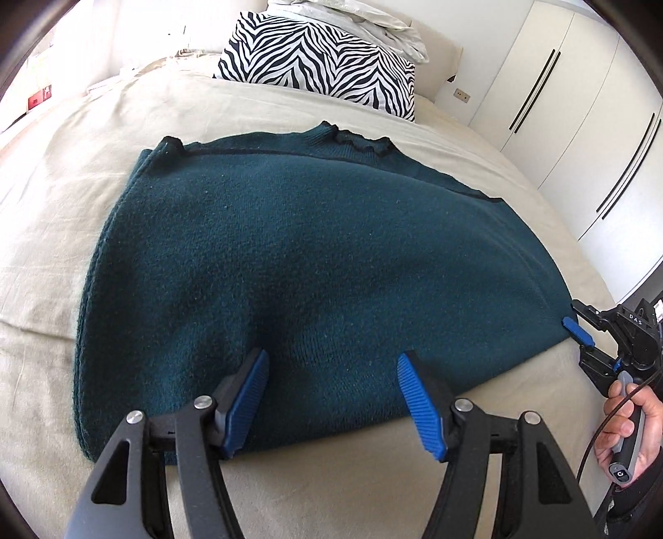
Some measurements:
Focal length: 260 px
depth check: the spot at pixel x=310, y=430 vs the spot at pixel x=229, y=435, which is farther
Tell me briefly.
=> The spot at pixel x=310, y=430 is further away.
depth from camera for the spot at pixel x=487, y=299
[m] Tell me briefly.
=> About 0.176 m from the camera.
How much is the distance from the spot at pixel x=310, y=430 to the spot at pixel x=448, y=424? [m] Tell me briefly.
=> The distance is about 0.059 m.
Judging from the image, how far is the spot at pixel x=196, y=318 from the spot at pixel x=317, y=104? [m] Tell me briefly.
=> That's roughly 0.474 m.
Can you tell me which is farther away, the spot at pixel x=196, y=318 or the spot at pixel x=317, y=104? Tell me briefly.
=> That would be the spot at pixel x=317, y=104.
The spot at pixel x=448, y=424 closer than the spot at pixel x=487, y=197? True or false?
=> true
